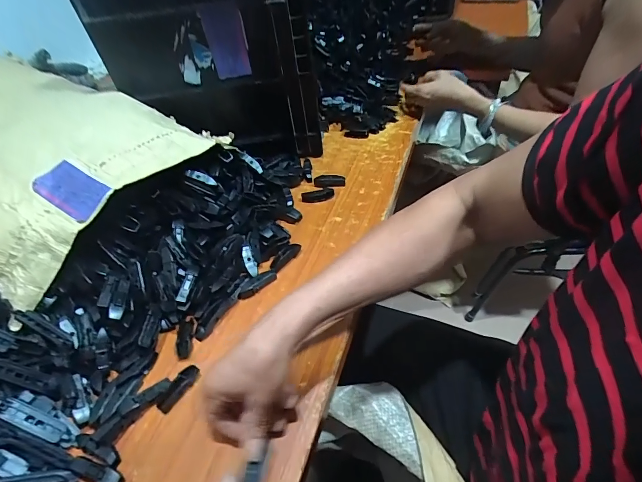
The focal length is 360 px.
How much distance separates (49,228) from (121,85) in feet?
0.912

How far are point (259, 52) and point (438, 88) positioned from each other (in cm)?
33.1

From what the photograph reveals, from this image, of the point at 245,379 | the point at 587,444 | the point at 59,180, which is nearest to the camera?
the point at 587,444

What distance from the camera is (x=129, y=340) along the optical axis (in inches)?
16.27

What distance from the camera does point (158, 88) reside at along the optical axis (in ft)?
1.862

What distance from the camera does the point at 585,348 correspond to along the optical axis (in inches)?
8.71

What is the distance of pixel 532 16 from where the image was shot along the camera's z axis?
3.610 feet

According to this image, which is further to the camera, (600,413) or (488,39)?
(488,39)

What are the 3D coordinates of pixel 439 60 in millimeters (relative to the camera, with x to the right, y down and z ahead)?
(275, -417, 832)

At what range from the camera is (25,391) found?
0.363 metres

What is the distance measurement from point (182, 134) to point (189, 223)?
5.43 inches

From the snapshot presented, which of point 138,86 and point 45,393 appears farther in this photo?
point 138,86

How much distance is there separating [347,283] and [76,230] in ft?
1.030

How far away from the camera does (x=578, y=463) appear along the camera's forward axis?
8.23 inches

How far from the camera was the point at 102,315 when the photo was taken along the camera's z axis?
415mm

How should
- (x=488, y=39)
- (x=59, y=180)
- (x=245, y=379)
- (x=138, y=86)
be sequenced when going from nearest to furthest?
(x=245, y=379) → (x=59, y=180) → (x=138, y=86) → (x=488, y=39)

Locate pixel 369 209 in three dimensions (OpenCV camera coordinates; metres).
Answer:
(0.075, -0.049, 0.556)

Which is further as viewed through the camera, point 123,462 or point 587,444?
point 123,462

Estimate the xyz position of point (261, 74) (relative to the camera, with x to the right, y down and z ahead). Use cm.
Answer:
(-8.7, -24.5, 53.0)

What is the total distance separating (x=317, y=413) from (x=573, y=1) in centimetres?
71.7

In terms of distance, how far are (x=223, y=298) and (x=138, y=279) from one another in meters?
0.105

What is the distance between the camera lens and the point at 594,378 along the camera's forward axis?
216 mm

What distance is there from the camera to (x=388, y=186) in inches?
23.02
